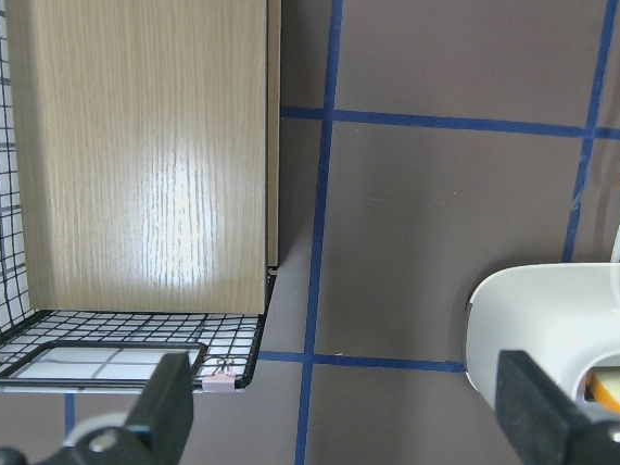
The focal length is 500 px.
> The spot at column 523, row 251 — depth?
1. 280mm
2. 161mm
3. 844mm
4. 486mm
4. 486mm
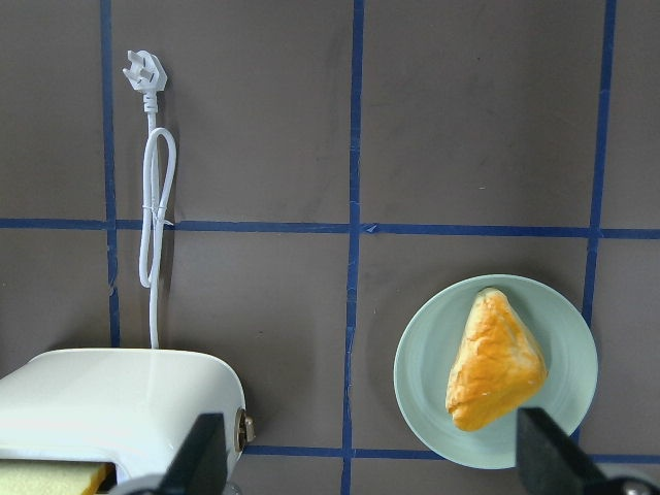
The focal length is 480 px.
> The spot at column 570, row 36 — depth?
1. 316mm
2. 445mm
2. 445mm
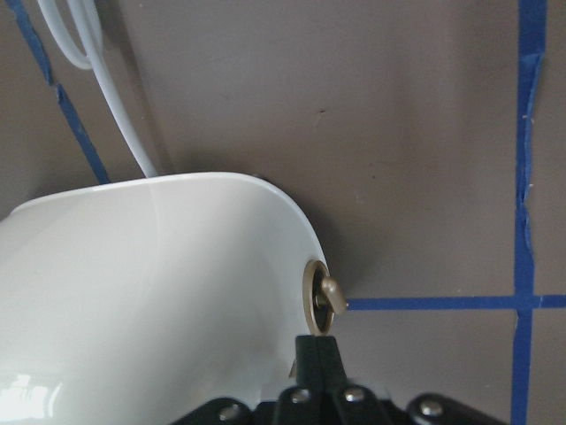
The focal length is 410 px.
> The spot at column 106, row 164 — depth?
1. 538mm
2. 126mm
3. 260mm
3. 260mm
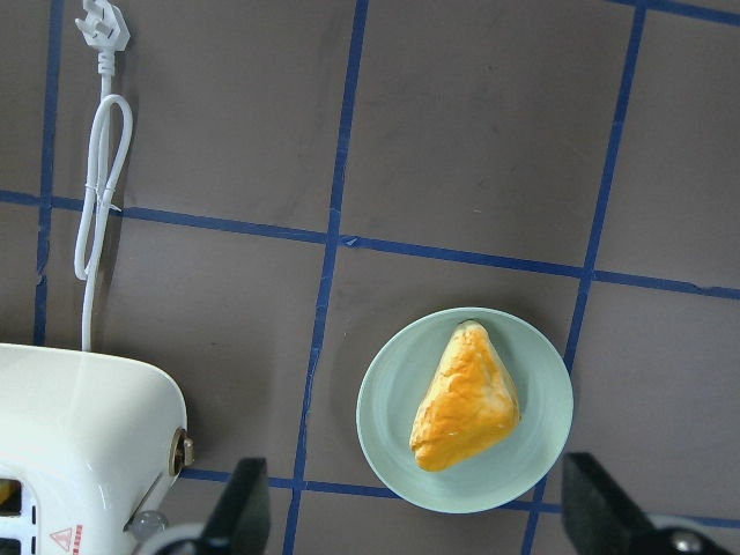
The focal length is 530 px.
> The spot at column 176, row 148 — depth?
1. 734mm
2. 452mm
2. 452mm
